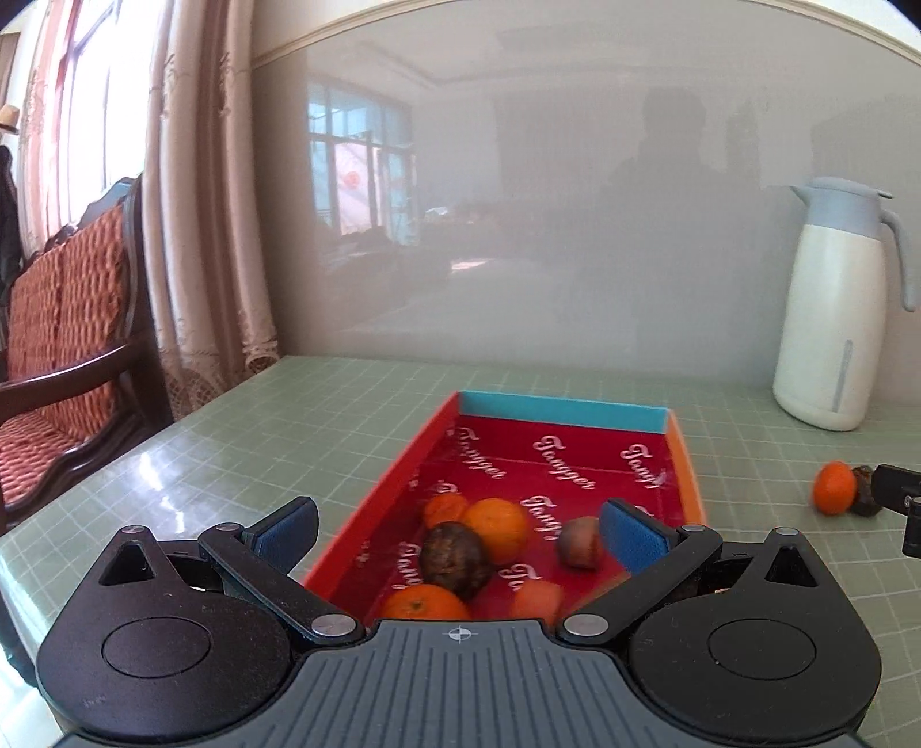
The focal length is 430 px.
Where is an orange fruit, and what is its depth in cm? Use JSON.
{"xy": [497, 521], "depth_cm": 22.6}
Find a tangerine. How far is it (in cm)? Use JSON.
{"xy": [420, 600], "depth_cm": 17.0}
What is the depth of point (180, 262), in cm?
52.4
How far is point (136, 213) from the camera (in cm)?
56.5
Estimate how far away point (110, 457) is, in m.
0.571
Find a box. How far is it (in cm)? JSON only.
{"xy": [551, 455], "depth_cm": 33.1}
